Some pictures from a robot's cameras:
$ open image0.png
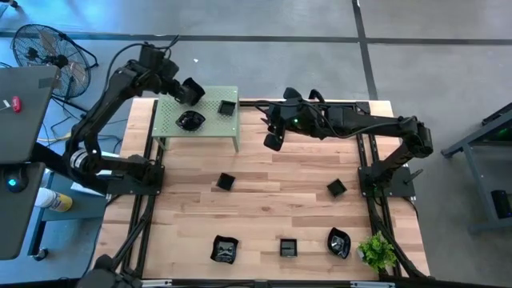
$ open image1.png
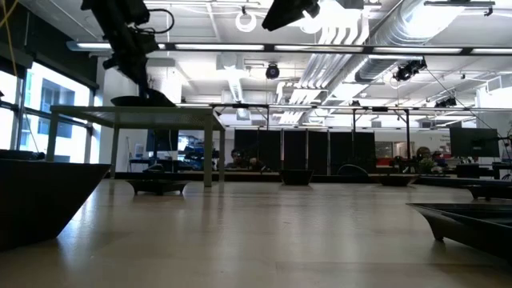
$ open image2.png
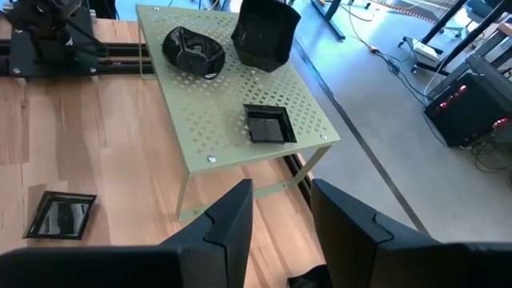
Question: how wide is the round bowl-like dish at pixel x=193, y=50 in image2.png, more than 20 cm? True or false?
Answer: false

